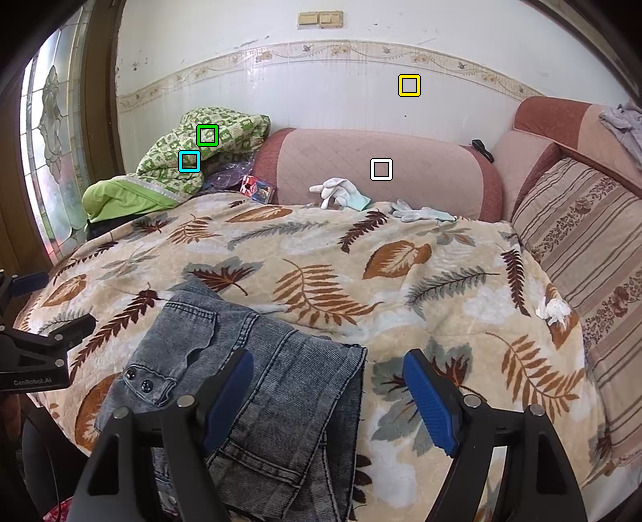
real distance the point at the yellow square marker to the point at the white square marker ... 17.8 inches.
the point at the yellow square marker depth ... 26.2 inches.
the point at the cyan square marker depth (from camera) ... 24.1 inches.
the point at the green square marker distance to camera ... 23.9 inches.
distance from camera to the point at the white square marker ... 24.9 inches.
